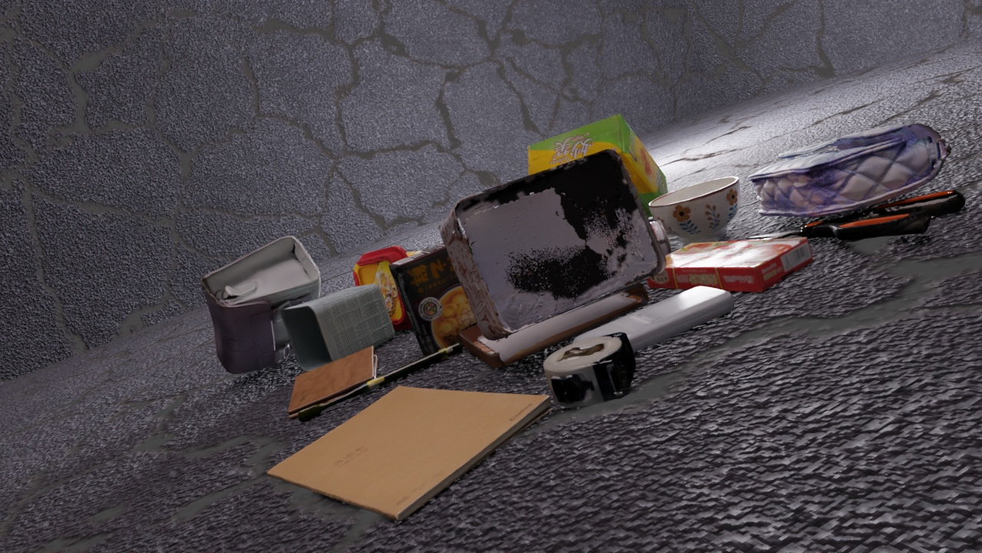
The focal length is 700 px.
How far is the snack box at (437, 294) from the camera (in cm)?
80.4
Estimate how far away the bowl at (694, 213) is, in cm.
88.7
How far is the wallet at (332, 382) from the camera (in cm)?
80.3
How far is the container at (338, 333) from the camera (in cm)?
93.8
